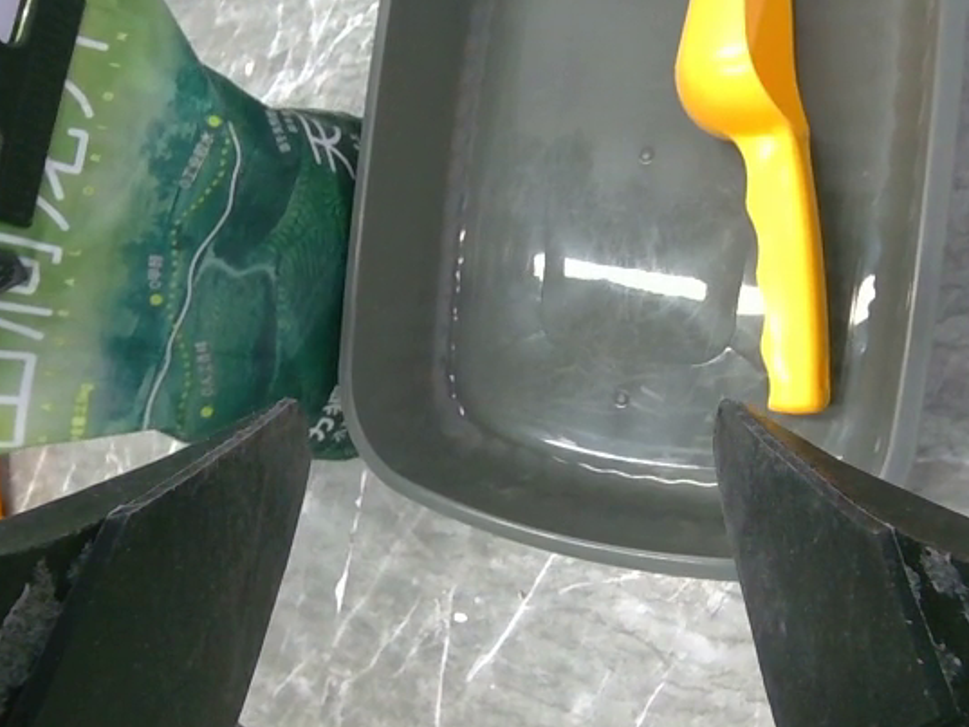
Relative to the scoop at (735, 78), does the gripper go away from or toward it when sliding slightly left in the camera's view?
away from
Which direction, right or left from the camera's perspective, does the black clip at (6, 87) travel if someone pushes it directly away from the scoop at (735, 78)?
left
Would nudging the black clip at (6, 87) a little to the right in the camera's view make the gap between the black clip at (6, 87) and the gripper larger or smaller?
smaller
